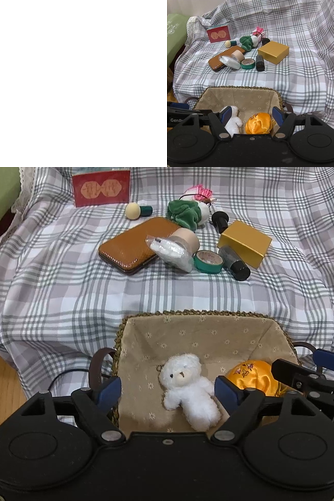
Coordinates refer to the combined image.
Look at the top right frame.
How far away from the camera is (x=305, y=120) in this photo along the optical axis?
7.6 cm

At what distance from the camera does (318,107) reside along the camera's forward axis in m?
0.204

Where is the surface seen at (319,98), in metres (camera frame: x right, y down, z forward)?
(0.185, 0.038, 0.209)

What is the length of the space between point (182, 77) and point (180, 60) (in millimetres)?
131

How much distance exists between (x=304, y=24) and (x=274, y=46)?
0.246 meters

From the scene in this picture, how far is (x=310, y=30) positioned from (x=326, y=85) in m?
0.292

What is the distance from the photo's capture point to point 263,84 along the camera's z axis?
269 mm

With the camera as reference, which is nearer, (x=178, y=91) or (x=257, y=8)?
(x=178, y=91)

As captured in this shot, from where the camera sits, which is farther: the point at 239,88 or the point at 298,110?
the point at 239,88

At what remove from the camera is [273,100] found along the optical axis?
248mm

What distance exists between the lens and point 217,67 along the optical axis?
335mm

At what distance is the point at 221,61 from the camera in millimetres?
298

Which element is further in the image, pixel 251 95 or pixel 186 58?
pixel 186 58

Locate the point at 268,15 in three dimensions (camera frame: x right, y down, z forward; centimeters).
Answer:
(8.8, -35.6, 40.4)

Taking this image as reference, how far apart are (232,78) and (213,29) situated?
0.360 meters

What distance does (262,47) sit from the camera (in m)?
0.332

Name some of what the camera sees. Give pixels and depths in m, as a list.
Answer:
- bear (232, 123): 0.262 m
- orange satin pouch (258, 123): 0.222 m

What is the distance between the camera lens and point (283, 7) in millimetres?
341
